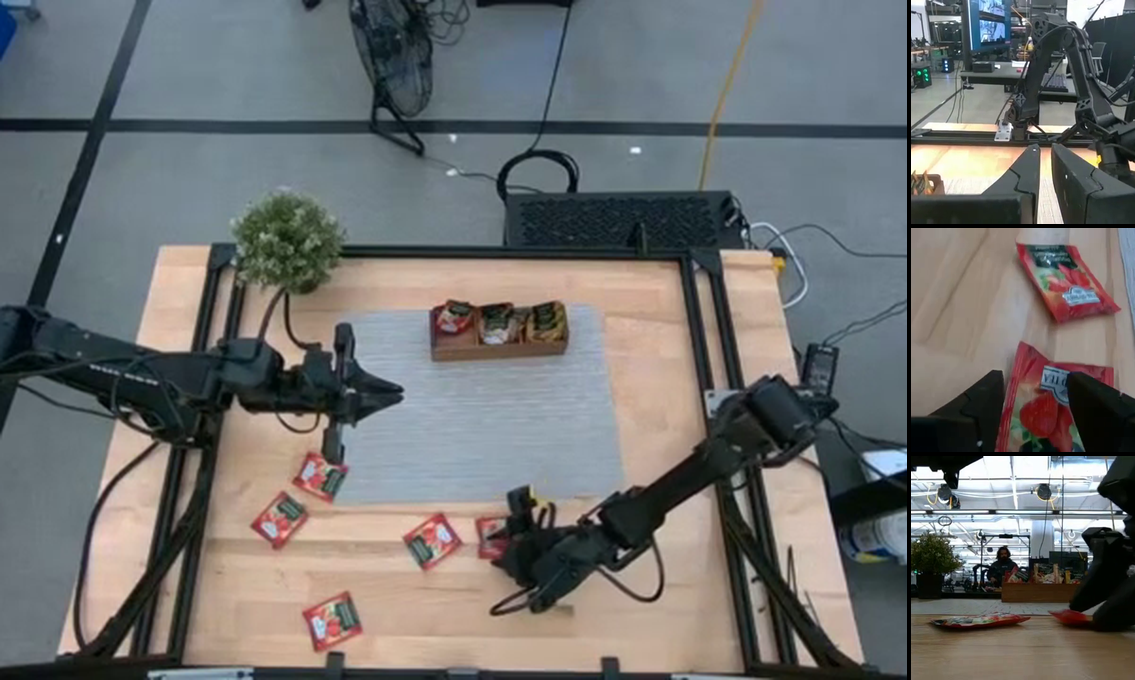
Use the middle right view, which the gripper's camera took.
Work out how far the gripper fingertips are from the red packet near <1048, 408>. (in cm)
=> about 1.9 cm
